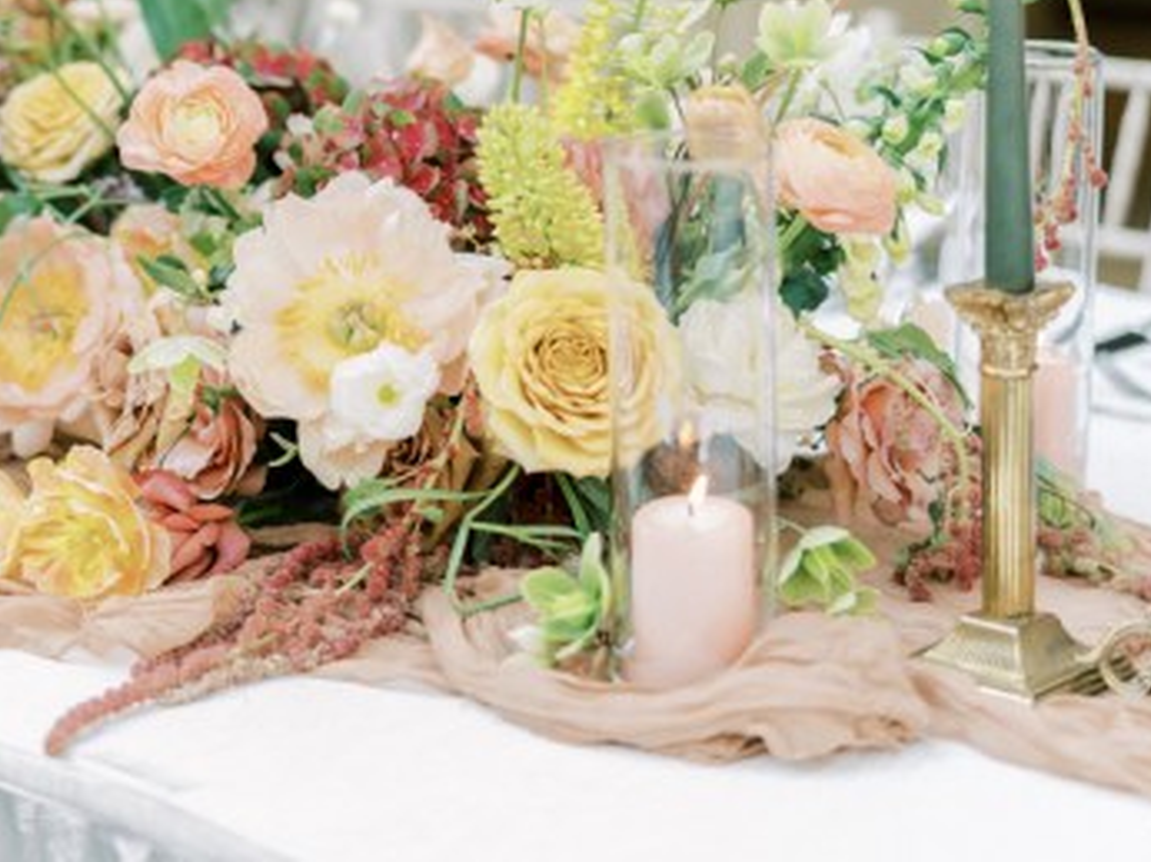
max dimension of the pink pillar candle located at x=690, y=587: 10 cm
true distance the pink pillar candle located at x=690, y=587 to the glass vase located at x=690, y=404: 9 cm
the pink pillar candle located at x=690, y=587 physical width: 6 cm
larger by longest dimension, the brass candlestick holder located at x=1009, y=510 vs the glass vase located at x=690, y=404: the glass vase
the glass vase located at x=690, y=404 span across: 7 cm
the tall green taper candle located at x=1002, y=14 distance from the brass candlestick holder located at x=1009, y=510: 24 cm
